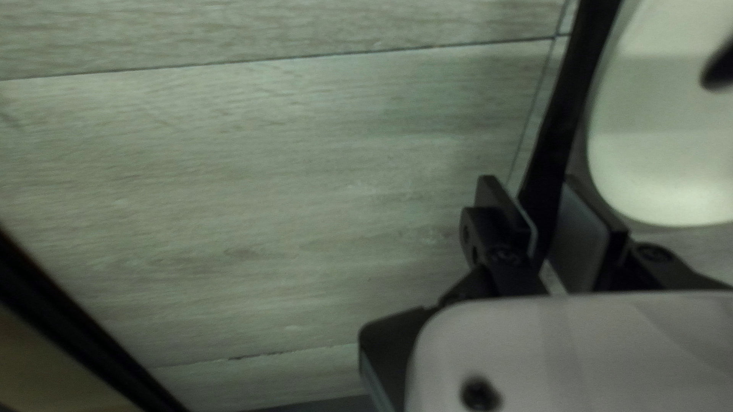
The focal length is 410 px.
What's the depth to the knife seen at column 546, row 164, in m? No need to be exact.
0.14
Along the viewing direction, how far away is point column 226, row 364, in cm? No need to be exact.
41
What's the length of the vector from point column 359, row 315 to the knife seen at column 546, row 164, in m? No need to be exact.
0.26
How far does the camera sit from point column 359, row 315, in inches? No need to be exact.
14
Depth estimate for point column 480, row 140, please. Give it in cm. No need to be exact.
23
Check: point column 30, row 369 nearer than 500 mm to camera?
yes
